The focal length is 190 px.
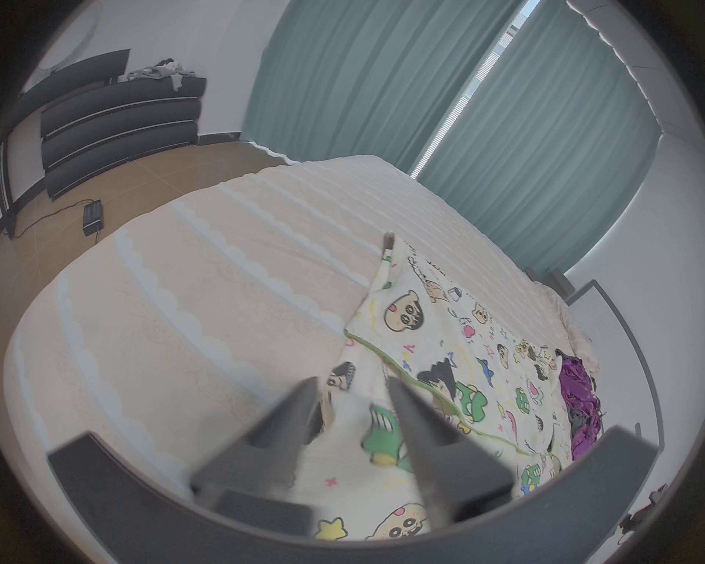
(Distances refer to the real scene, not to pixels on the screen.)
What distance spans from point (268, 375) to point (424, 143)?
1.591 m

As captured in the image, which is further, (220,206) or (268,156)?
(268,156)

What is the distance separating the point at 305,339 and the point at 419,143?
154.9cm

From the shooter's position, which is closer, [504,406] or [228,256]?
[228,256]

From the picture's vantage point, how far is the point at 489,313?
0.342m

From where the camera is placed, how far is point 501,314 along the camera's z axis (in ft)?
1.239

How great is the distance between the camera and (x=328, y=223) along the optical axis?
0.279 meters

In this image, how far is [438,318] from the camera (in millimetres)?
233

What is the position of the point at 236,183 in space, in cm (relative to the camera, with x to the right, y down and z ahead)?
(-17.8, -15.2, 24.6)

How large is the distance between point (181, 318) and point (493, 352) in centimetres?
39.0

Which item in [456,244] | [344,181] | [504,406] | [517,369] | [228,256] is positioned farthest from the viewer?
[456,244]

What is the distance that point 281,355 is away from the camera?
0.429 feet

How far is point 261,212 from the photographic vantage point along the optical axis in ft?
0.746

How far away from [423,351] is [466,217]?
157.4 centimetres

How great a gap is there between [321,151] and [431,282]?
5.522 ft

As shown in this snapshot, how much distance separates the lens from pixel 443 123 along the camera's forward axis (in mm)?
983

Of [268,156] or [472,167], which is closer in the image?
[472,167]

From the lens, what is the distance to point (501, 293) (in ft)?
1.565

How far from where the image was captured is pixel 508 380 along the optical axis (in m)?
0.227

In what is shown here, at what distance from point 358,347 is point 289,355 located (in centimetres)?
5.9

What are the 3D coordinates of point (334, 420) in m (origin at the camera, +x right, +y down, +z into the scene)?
(-0.012, 0.095, 0.113)

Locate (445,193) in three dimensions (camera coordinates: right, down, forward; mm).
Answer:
(726, -684, 1294)

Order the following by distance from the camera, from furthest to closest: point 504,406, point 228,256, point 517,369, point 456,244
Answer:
point 456,244
point 517,369
point 504,406
point 228,256
